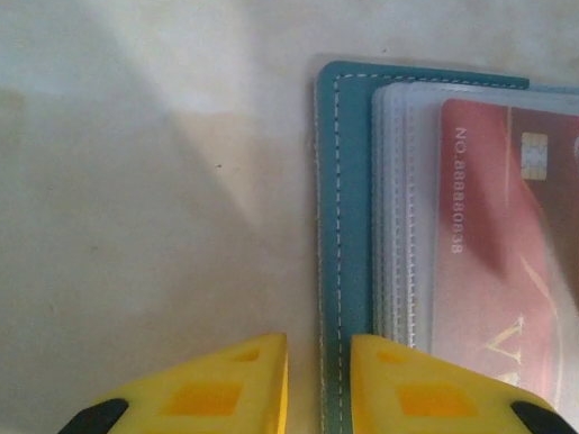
up/down in my cam frame to face the red card seen at column 523, row 171
=> Up
4 centimeters forward along the gripper axis — would that still leave it short of the red card seen at column 523, row 171?
=> No
The red card seen at column 523, row 171 is on the left or the right of the end effector?
=> Right
